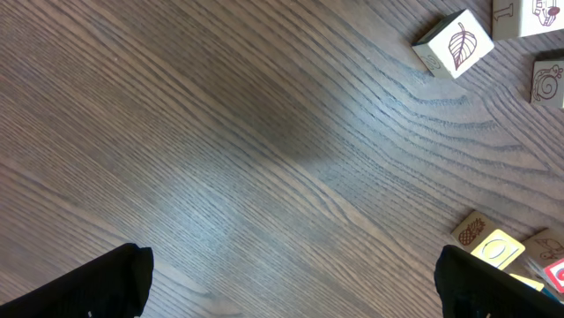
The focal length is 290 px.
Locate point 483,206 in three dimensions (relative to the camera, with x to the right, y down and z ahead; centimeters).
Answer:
(16.9, 3.9, 23.9)

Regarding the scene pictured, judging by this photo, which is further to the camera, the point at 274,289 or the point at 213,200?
the point at 274,289

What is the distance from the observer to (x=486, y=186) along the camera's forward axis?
23.4 centimetres

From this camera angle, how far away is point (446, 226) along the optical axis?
24.7cm

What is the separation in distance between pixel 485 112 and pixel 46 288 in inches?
10.50

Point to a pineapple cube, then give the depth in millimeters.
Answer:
[471,231], 231 millimeters

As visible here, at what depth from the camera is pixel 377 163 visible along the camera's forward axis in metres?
0.236

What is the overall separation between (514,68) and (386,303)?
0.228 m

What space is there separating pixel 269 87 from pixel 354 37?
73 millimetres

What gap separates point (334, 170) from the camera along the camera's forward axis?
240 millimetres

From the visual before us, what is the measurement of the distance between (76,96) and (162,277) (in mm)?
185

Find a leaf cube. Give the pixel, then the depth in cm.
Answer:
(458, 44), 17.7 cm

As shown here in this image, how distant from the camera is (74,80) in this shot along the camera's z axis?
0.766ft

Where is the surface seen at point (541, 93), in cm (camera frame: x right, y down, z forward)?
(18.3, -4.7, 20.1)

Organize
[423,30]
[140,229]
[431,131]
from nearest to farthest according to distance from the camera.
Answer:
[423,30]
[431,131]
[140,229]

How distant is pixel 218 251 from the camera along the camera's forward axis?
272mm

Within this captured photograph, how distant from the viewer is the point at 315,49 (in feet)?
0.699

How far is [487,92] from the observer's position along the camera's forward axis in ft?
0.698

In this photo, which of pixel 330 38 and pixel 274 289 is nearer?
pixel 330 38
